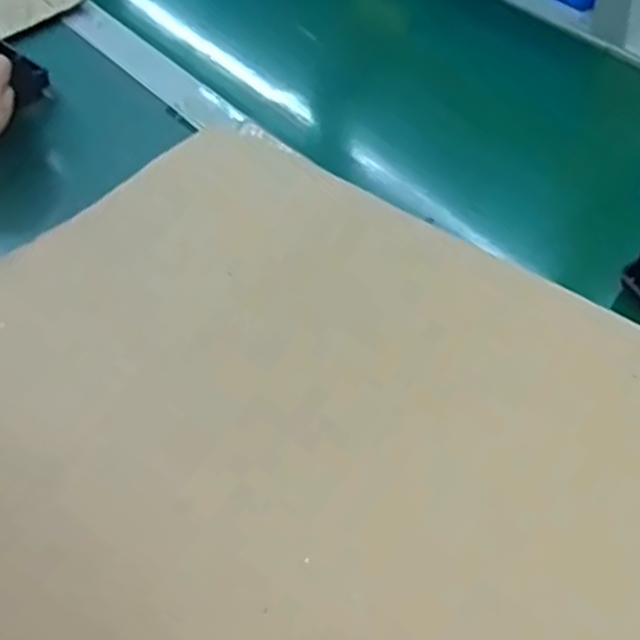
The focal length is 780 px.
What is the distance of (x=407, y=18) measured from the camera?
1.528m

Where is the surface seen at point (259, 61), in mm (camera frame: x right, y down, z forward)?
(-111, -500, 1604)

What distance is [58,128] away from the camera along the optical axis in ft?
2.535

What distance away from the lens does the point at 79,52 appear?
0.802 m

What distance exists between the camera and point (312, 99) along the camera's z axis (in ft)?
5.502

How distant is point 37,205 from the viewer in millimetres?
731

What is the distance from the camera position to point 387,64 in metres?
1.606

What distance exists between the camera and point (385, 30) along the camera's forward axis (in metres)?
1.554

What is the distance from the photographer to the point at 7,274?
0.604 meters

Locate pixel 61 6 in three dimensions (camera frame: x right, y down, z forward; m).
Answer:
(-0.261, -0.318, 0.865)

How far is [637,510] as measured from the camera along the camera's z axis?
1.324ft
